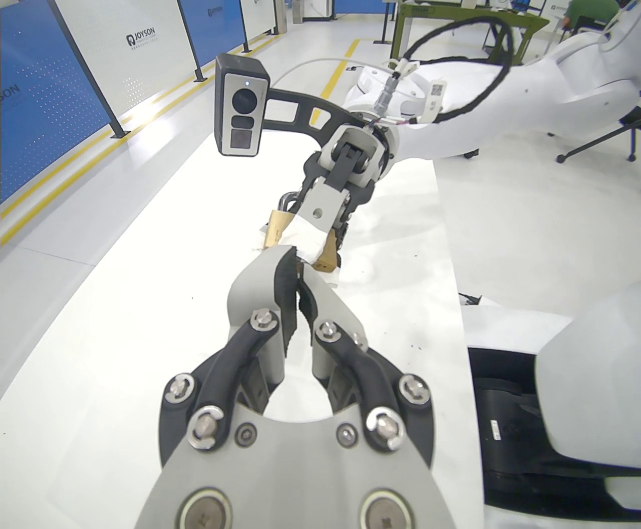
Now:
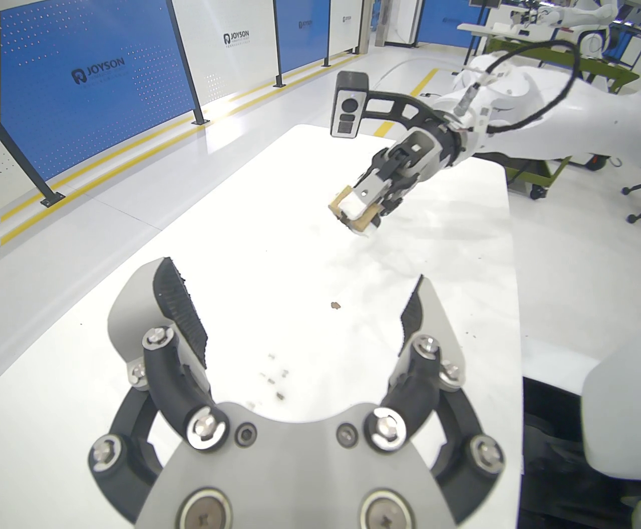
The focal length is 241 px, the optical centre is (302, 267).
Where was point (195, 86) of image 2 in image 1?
[105, 98]
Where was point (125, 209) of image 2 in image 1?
[54, 251]
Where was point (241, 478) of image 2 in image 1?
on the gripper
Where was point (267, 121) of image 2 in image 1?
[194, 121]
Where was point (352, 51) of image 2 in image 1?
[271, 32]
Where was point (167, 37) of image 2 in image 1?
[63, 52]
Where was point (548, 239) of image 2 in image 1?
[486, 195]
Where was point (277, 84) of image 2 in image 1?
[198, 78]
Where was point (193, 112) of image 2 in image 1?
[109, 125]
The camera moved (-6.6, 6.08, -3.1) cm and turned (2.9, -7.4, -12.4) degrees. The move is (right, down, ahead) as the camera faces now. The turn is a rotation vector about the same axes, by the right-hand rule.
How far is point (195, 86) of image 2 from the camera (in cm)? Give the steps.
Match in image 1: (105, 98)
Lens distortion: too large to triangulate
Estimated depth ≈ 214.7 cm
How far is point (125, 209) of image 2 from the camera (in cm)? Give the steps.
Match in image 1: (54, 251)
Lens distortion: too large to triangulate
Estimated depth ≈ 148.4 cm
